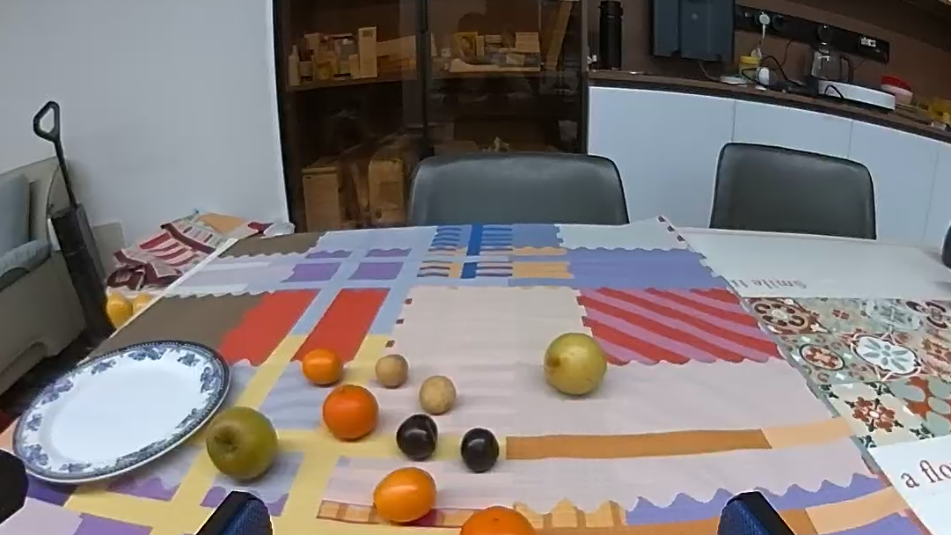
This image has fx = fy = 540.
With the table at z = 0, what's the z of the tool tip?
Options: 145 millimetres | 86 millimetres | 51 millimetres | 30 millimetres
145 millimetres
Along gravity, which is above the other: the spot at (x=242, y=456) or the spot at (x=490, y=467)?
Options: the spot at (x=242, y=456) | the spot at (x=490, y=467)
the spot at (x=242, y=456)
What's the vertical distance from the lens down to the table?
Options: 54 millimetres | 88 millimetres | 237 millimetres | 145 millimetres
237 millimetres
